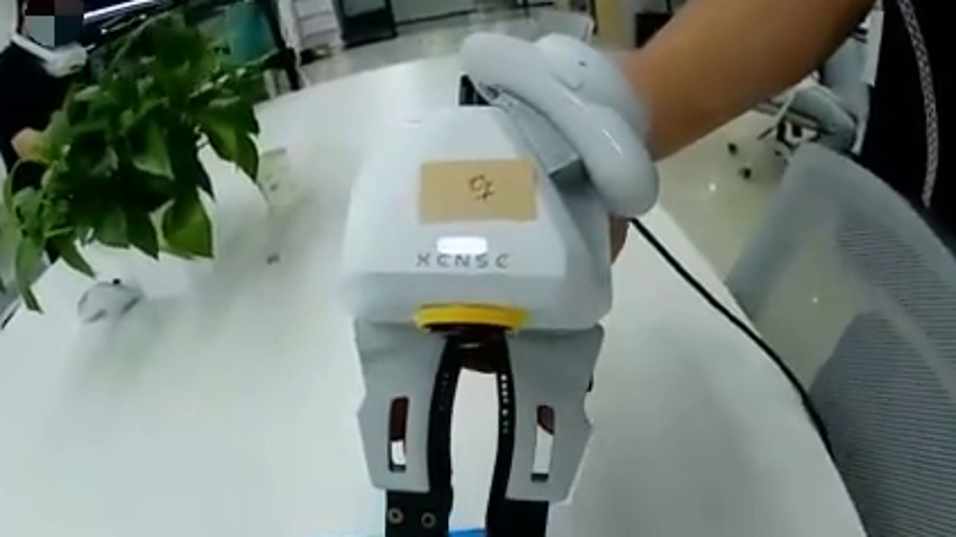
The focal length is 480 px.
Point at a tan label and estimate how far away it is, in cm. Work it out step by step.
Location: (456, 189)
Edge pixels: (419, 192), (535, 189)
Apparent size = √((535 - 419)² + (192 - 189)²) = 116 px
True size ≈ 2.5 cm
Depth = focal length × true size / apparent size = 480 × 2.5 / 116 = 10.3 cm
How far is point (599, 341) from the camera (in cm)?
15.4
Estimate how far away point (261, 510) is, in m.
0.32
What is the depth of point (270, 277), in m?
0.55
